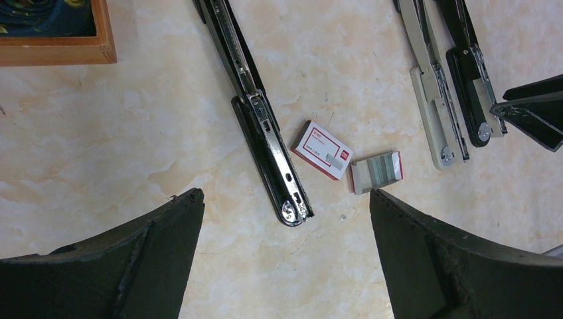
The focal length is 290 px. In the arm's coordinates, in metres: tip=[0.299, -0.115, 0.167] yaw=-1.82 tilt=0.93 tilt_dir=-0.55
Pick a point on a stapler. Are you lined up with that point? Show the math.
Stapler: at (251, 103)
Where the gripper would land if it went straight down: (230, 179)
Error right in the picture ≈ 0.014 m
Error up in the picture ≈ 0.073 m
Picture right, in the arm's axes = (cos(yaw), sin(yaw)) = (cos(-1.82), sin(-1.82)) = (-0.247, -0.969)
Picture up, in the arm's axes = (-sin(yaw), cos(yaw)) = (0.969, -0.247)
Move = error right × picture right + error up × picture up = 0.014 × (-0.247, -0.969) + 0.073 × (0.969, -0.247) = (0.067, -0.032) m
New position = tip + move = (0.299, -0.115) + (0.067, -0.032) = (0.366, -0.147) m
Distance to move = √(0.067² + (-0.032)²) = 0.074 m
Lined up (within 0.02 m)? 0.074 ≥ 0.02, so no
